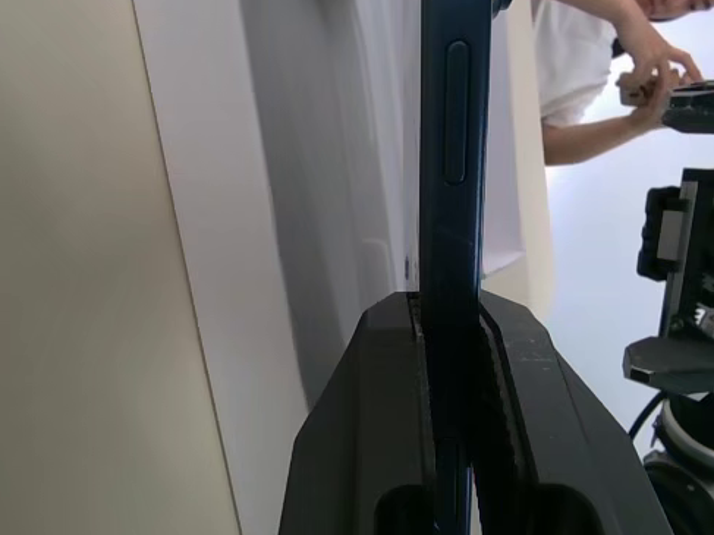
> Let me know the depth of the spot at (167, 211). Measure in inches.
4.1
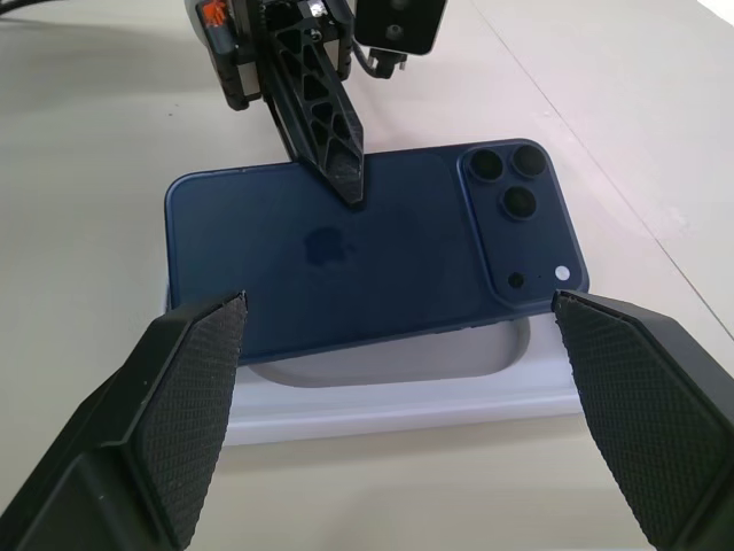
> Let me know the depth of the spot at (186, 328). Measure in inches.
2.9
